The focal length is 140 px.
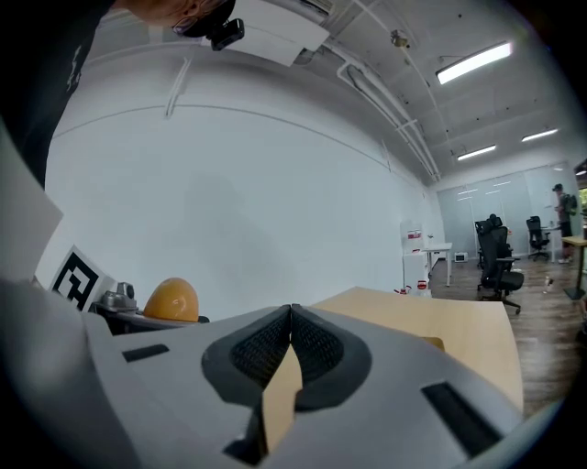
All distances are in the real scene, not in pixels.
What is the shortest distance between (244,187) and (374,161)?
5.334ft

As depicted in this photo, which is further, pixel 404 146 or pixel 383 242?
pixel 404 146

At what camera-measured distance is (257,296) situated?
2.192ft

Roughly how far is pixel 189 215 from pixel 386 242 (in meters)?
1.711

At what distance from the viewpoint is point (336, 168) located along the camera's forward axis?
1064 mm

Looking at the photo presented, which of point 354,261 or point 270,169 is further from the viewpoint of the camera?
point 354,261

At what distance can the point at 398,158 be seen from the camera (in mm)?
2035

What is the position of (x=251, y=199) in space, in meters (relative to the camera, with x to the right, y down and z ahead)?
(-0.219, -0.192, 0.708)

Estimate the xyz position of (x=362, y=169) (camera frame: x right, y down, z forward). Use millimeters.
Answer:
(729, -684, 1278)

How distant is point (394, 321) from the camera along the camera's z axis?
1.527 ft

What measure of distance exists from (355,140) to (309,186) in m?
1.032

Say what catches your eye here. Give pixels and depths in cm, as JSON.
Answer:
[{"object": "held food", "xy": [171, 301], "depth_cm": 11.9}]

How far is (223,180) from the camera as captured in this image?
642 mm

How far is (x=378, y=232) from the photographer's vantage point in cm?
127.5

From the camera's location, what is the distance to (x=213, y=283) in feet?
1.892

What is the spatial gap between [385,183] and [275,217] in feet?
5.233

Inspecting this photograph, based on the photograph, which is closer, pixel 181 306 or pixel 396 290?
pixel 181 306

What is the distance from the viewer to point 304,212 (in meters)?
0.859
